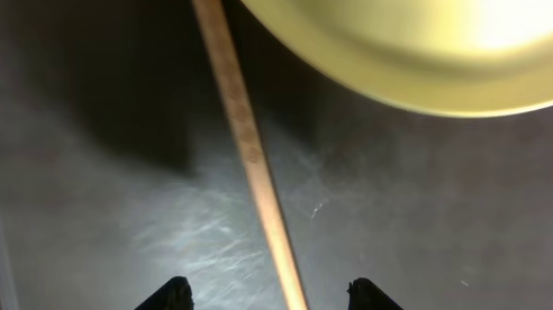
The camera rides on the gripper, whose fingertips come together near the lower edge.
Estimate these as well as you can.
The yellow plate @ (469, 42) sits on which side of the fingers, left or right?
right
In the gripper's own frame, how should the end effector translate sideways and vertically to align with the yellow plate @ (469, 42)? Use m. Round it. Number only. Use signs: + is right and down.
(0.07, -0.06)
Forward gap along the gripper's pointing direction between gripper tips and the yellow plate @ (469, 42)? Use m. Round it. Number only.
0.05
